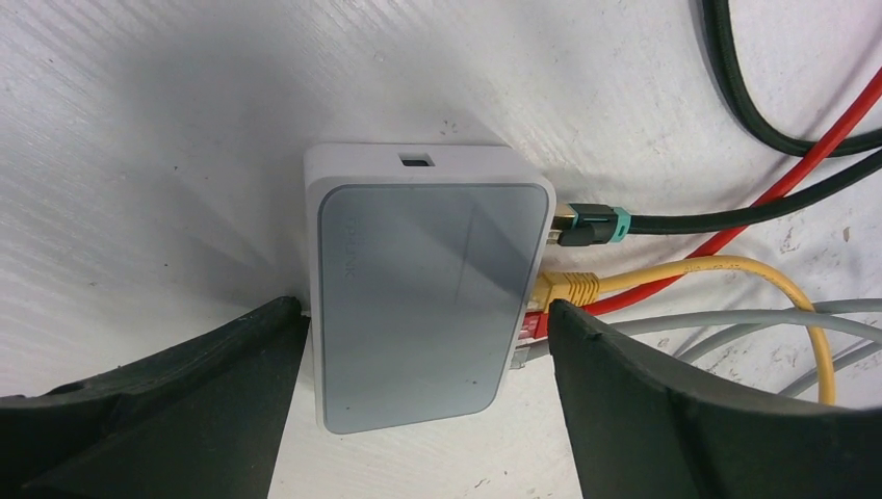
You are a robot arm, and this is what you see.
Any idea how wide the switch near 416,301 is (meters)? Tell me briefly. Maybe 0.066 metres.
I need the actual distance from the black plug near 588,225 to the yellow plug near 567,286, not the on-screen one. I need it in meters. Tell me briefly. Looks like 0.024 metres.
